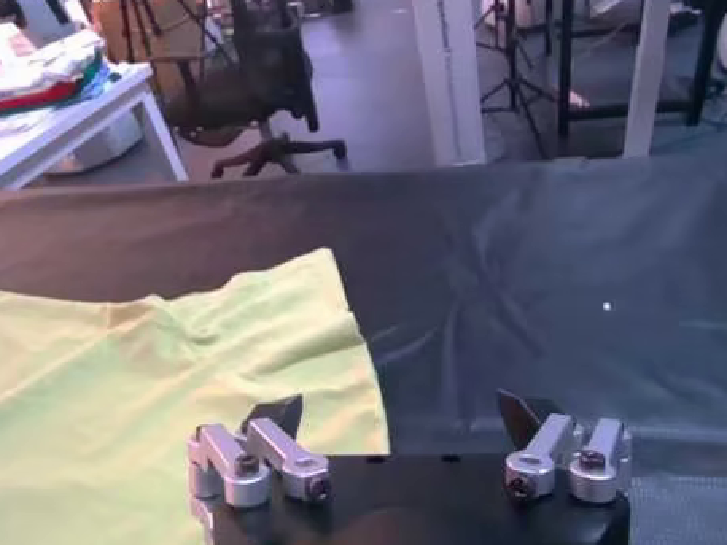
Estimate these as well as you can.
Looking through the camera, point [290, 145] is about 229 cm away.
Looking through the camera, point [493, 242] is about 45 cm away.
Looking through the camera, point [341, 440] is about 32 cm away.
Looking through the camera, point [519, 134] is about 220 cm away.
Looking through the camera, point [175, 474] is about 33 cm away.
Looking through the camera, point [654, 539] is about 24 cm away.
